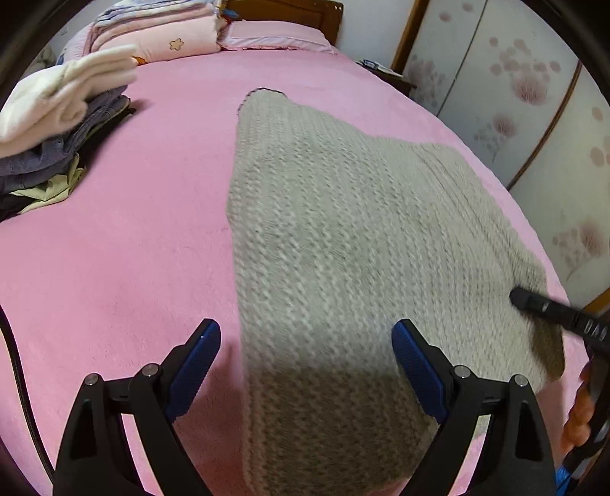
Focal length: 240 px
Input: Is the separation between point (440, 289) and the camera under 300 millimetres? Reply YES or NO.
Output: YES
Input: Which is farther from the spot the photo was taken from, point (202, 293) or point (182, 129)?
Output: point (182, 129)
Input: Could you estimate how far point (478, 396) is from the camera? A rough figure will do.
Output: 49 millimetres
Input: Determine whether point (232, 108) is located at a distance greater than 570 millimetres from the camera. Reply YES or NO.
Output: NO
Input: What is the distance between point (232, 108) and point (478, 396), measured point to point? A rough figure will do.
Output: 424 millimetres
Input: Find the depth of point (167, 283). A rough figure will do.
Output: 134 millimetres
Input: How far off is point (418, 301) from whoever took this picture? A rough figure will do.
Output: 129 millimetres
